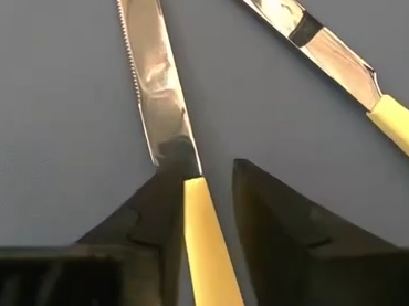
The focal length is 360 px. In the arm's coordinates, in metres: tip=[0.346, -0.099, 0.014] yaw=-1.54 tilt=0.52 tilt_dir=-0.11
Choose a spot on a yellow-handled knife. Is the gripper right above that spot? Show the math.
Yellow-handled knife: at (150, 97)
Going straight down, the gripper lands at: (202, 172)
Offset right in the picture ≈ -0.017 m
Offset up in the picture ≈ 0.026 m
Picture right, in the arm's axes = (cos(yaw), sin(yaw)) = (cos(-1.54), sin(-1.54)) = (0.031, -1.000)
Picture up, in the arm's axes = (-sin(yaw), cos(yaw)) = (1.000, 0.031)
Move = offset right × picture right + offset up × picture up = -0.017 × (0.031, -1.000) + 0.026 × (1.000, 0.031) = (0.025, 0.018) m
Goal = tip + move = (0.346, -0.099) + (0.025, 0.018) = (0.371, -0.081) m
Length of the move = √(0.025² + 0.018²) = 0.031 m
Lined up (within 0.02 m)? 0.031 ≥ 0.02, so no
